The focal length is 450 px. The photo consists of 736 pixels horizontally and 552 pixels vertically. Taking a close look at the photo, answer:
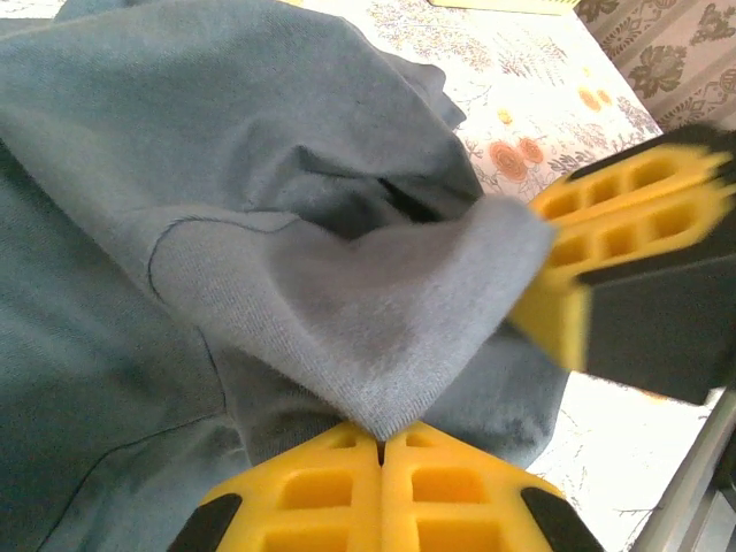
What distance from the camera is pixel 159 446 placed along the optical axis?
15.4 cm

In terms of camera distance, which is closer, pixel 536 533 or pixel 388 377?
pixel 536 533

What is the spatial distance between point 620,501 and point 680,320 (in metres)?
0.224

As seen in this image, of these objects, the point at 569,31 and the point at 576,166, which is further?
the point at 569,31

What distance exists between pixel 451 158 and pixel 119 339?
0.483ft

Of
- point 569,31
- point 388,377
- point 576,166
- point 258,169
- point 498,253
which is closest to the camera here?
point 388,377

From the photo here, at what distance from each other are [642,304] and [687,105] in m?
0.654

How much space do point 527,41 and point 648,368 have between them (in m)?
0.480

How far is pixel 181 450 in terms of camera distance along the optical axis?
0.514 feet

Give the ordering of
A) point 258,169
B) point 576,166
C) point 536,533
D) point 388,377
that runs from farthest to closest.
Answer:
point 576,166
point 258,169
point 388,377
point 536,533

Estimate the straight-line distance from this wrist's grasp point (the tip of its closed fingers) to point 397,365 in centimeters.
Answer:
2.3

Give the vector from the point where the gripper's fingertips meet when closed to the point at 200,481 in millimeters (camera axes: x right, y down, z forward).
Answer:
(-62, 38, 63)

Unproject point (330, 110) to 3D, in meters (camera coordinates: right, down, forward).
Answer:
(-0.017, -0.069, 0.185)

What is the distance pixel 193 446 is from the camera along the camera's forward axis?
0.159 metres

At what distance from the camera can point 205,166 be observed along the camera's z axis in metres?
0.163

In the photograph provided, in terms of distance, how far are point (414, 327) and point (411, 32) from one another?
371 mm

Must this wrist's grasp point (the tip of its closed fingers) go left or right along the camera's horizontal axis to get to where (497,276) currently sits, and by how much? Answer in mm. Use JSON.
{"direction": "right", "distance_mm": 25}

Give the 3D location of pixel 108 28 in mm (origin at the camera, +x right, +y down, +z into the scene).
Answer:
(-80, -76, 135)

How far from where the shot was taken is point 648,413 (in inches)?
12.41

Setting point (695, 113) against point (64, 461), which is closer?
point (64, 461)

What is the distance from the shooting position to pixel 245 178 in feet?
0.570

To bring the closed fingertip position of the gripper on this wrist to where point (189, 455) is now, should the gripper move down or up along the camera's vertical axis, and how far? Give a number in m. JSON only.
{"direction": "down", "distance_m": 0.029}

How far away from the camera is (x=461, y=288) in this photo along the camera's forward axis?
9.3cm

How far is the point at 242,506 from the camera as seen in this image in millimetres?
61

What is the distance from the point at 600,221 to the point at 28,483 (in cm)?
18.0

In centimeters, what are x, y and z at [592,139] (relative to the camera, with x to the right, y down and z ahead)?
(22.9, -14.2, 46.2)

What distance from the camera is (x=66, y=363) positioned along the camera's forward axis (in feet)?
0.471
